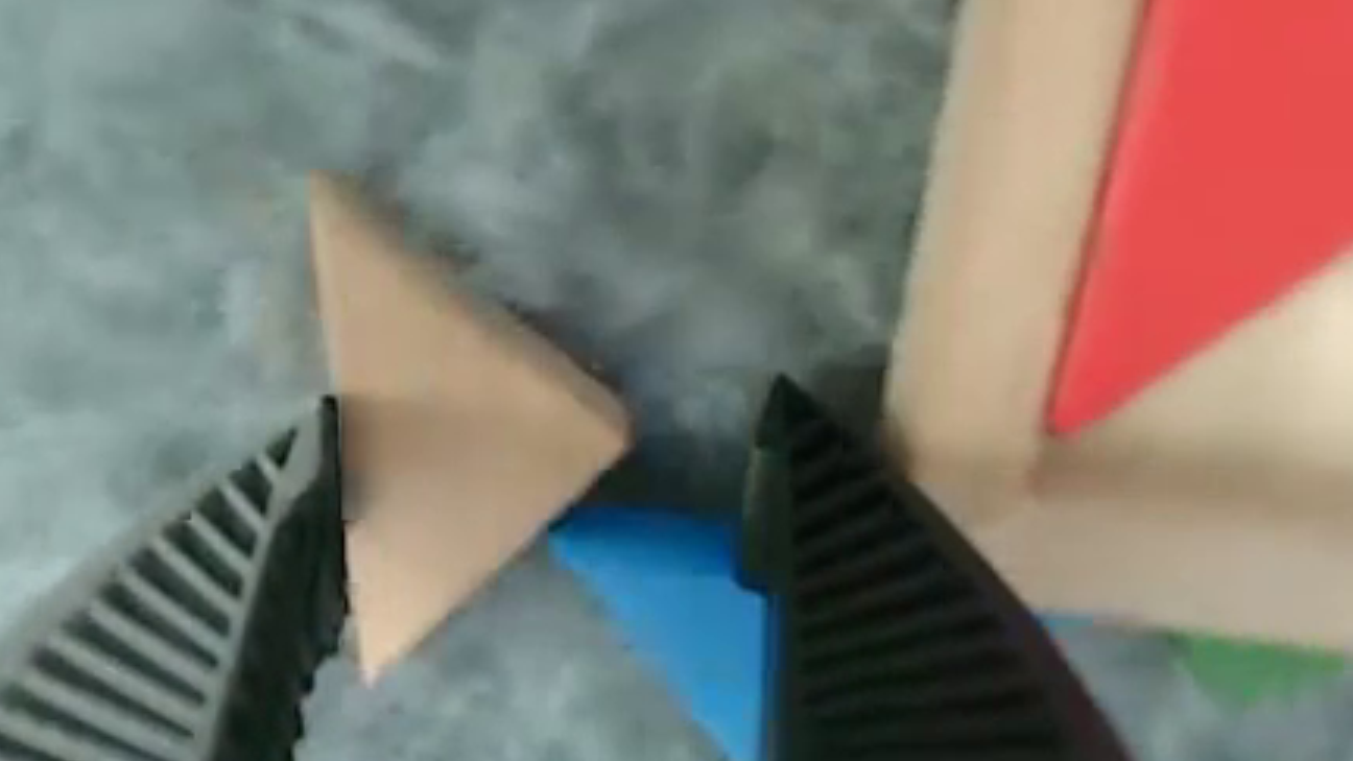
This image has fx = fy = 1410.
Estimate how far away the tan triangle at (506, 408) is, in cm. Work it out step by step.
True size ≈ 2.3 cm
Opposite edges: (346, 427), (611, 397)
Size in the image = sqrt((611 - 346)^2 + (427 - 397)^2) = 267 px
Distance from the camera = focal length * true size / size in the image = 1410 * 2.3 / 267 = 12.1 cm
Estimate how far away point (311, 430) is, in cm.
11.7
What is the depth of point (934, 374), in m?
0.116
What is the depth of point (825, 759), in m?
0.085
